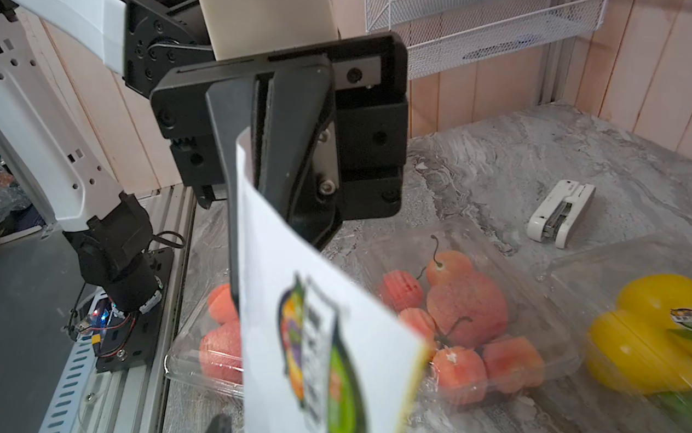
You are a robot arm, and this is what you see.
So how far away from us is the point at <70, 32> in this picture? Around 230 mm.
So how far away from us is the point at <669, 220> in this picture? Around 498 mm.
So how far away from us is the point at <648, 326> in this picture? Around 323 mm.
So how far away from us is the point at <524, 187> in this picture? Around 581 mm.
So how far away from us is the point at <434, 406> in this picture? Around 342 mm.
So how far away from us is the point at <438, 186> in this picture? Around 605 mm.
